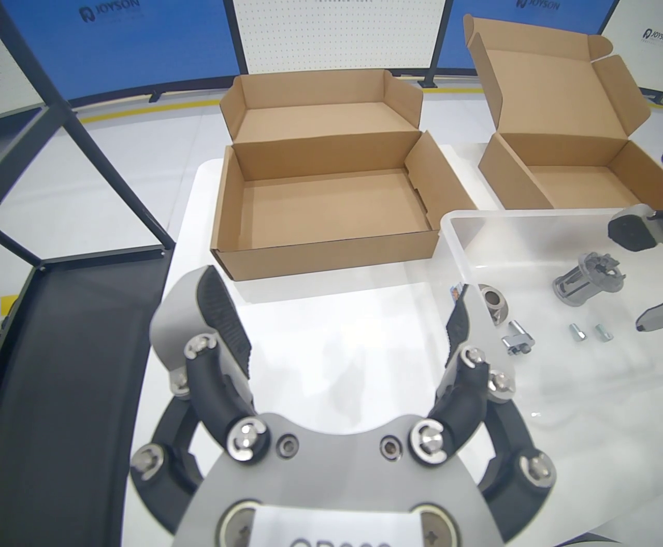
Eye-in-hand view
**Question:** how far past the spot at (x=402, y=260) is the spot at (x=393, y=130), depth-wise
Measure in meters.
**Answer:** 0.057

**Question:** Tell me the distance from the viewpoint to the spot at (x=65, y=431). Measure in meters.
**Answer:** 0.334

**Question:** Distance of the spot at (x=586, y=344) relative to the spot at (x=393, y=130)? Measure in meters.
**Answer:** 0.398

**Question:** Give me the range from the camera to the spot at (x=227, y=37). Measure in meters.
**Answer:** 1.410

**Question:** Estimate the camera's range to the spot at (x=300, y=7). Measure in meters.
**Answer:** 1.337

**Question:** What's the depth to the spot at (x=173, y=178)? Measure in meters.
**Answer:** 1.190

